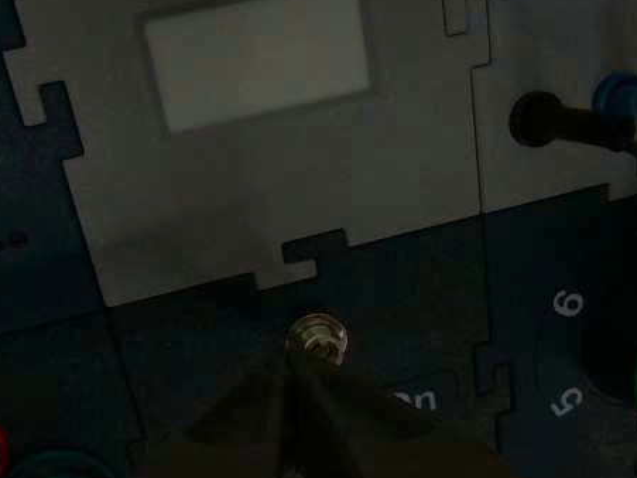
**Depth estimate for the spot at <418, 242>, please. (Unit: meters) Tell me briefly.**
I'd estimate 0.164 m.

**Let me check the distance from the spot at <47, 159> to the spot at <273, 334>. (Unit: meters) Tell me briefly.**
Straight line: 0.070 m.

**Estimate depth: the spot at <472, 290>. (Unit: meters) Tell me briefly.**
I'd say 0.173 m.

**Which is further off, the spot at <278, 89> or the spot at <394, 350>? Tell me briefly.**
The spot at <394, 350>, I'd say.

